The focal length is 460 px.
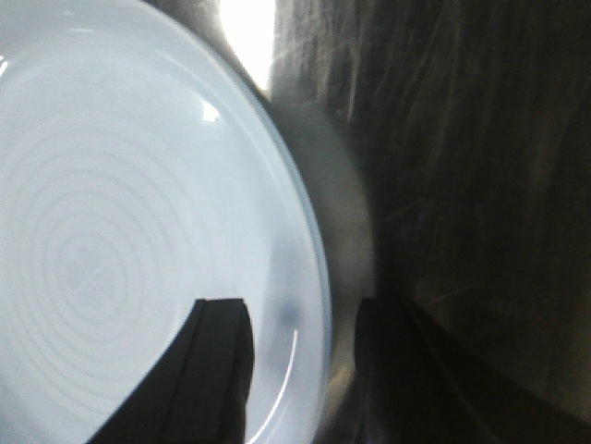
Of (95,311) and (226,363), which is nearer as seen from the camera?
(226,363)

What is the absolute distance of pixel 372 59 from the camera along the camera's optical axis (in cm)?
12.7

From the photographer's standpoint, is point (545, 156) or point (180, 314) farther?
point (180, 314)

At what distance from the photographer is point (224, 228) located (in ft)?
0.479

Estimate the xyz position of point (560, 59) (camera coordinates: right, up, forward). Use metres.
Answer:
(0.064, 0.035, 0.112)

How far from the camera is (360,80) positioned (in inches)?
5.08

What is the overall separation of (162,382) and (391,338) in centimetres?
4.3

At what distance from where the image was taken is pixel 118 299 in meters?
0.163

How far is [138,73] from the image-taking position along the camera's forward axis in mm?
152

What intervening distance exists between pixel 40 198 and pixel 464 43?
6.02 inches

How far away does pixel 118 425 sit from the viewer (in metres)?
0.067

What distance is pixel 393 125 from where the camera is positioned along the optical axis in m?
0.127

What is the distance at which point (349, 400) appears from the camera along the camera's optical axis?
13.8cm

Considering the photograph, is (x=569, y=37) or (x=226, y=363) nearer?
(x=226, y=363)

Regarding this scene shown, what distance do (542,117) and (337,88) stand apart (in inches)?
2.09

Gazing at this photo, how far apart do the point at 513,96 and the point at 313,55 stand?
0.178 ft

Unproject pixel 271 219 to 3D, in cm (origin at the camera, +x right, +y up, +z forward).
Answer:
(-0.8, -0.4, 14.1)

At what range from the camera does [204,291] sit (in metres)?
0.151

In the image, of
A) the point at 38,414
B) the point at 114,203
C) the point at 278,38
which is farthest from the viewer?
the point at 38,414

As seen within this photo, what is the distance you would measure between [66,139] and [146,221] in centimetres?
4.3

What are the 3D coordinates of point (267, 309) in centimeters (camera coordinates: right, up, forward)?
(-0.9, -3.2, 14.4)

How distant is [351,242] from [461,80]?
0.053m

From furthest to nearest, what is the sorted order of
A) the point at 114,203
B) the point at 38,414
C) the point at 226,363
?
1. the point at 38,414
2. the point at 114,203
3. the point at 226,363
